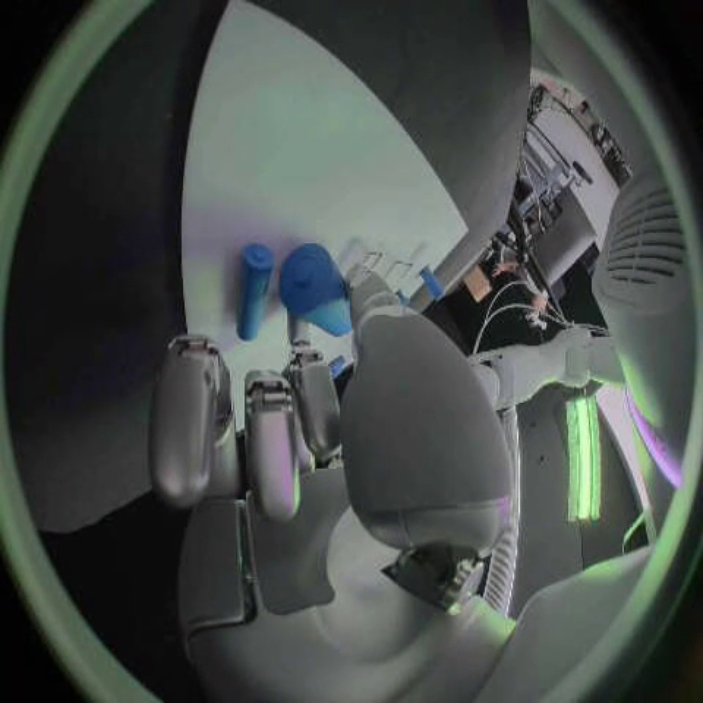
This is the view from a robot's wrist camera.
Q: Next: the spot at column 440, row 235 or the slim blue cylinder, which is closer to the camera? If it isn't there, say "NOT_FOUND".
A: The slim blue cylinder
